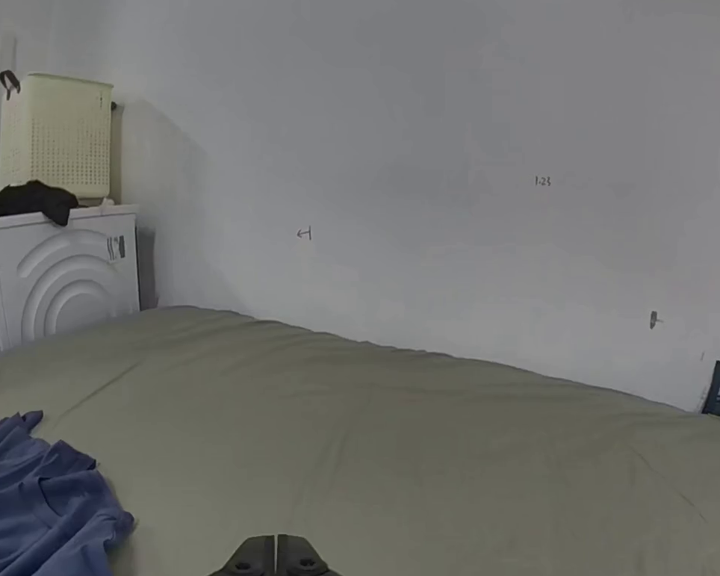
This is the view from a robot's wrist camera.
range to pixel (39, 521) (centimetres): 31.6
distance camera to pixel (436, 364) (centimetres): 96.7
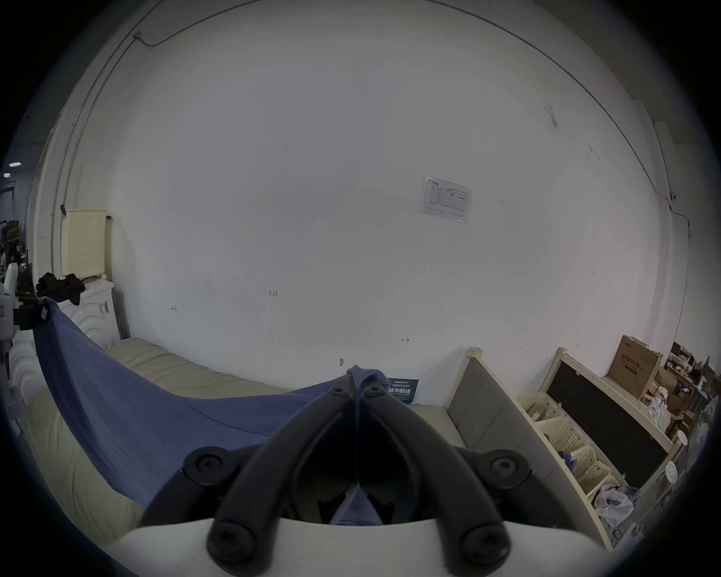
range to pixel (416, 209) (centimetres): 81.8
distance camera to the beige cushion near (188, 372) (centimetres): 81.2
